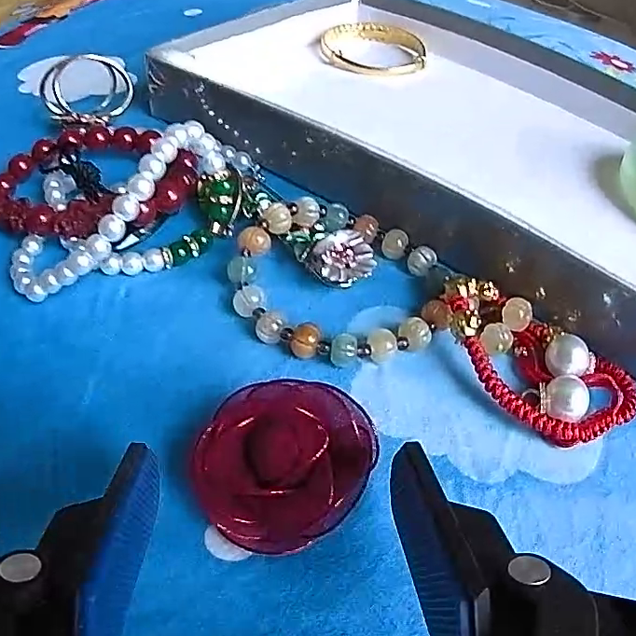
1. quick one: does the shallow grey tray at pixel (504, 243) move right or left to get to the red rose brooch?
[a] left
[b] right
[a]
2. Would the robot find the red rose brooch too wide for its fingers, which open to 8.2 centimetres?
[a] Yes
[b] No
[b]
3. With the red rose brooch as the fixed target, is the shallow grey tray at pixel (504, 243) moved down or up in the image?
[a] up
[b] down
[b]
